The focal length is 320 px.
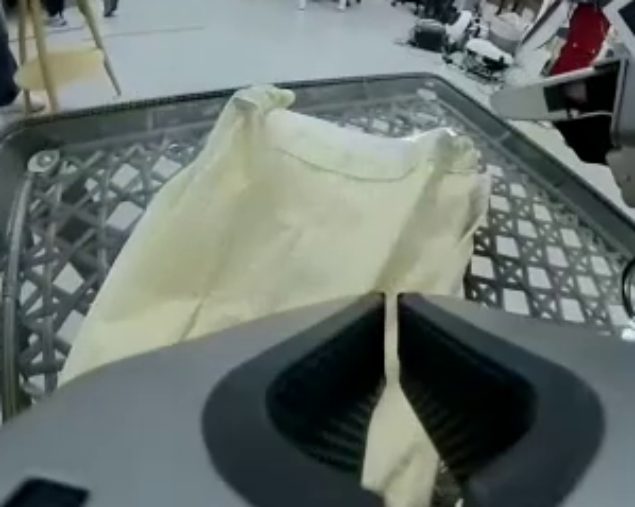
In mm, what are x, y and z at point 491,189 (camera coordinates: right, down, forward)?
(190, -62, 317)

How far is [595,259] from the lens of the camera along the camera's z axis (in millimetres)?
266

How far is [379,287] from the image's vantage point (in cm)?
21.8

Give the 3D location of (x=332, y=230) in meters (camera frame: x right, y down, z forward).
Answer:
(0.011, -0.017, 0.241)

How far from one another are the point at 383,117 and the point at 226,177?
0.770 feet

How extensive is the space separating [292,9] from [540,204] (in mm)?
3240

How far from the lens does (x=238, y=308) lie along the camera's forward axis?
20.6 centimetres

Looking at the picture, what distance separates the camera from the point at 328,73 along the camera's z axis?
5.932 ft

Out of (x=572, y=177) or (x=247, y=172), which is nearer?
(x=247, y=172)

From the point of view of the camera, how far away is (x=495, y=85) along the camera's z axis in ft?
6.58

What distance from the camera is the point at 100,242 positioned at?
239 mm

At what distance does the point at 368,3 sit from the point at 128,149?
4.16m

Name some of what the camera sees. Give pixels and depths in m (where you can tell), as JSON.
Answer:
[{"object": "fabric", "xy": [398, 450]}, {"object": "pants", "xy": [272, 238], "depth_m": 0.229}]

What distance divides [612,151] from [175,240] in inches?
12.68

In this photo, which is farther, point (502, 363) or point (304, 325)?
point (304, 325)

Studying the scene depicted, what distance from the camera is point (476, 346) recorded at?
0.08 m

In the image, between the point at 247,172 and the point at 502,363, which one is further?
the point at 247,172

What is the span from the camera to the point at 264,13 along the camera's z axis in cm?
236.7
